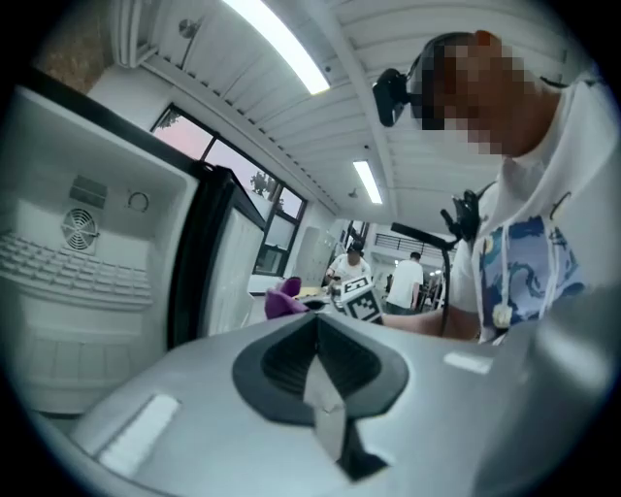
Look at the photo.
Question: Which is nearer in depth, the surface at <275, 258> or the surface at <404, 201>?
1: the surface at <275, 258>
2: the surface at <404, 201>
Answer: 2

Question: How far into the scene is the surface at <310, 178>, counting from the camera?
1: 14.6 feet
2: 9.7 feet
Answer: 2

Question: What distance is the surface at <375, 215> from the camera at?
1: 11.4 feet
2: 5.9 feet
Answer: 1

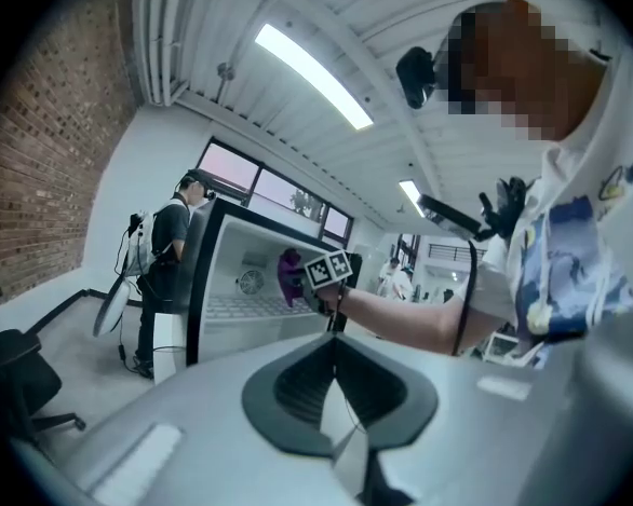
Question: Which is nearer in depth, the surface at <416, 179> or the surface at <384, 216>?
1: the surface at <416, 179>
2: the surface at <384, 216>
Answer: 1

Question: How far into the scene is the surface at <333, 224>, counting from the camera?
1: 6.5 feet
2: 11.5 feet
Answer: 2

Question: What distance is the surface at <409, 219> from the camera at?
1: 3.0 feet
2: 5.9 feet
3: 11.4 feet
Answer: 3

